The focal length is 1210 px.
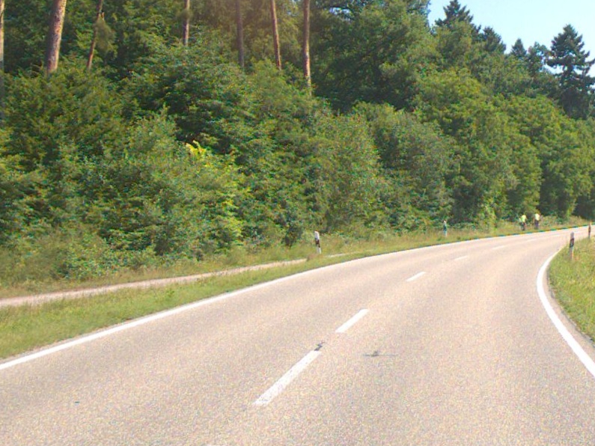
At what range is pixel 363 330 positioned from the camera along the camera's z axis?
16251mm

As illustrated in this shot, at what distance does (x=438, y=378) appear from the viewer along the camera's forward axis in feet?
37.4

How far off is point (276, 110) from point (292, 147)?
8.89ft

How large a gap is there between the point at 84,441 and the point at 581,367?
18.6ft

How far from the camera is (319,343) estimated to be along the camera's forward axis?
573 inches

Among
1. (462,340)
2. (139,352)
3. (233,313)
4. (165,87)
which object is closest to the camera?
(139,352)

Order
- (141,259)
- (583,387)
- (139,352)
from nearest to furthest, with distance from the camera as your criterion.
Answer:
(583,387)
(139,352)
(141,259)

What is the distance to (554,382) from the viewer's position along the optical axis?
11.0 m

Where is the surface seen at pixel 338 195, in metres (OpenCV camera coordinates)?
(2.26, -1.45, 67.10)

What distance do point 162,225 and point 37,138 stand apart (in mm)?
5410

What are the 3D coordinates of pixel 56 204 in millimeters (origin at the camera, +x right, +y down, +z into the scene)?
(-8517, -623, 44651)

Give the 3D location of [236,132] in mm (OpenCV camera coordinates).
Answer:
(-2785, -4024, 57527)

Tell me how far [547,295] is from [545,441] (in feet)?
50.6

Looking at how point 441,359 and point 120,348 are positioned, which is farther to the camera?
point 120,348

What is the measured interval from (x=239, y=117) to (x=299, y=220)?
5878 millimetres

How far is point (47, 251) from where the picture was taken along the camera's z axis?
37.7 metres

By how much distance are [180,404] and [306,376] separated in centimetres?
192

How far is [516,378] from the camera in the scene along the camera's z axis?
1137cm

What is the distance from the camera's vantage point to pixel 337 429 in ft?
29.0

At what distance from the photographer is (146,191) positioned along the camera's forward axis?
4617 cm

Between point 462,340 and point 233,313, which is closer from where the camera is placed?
point 462,340

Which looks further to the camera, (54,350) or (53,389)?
(54,350)

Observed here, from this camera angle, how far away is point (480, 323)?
17.3 m
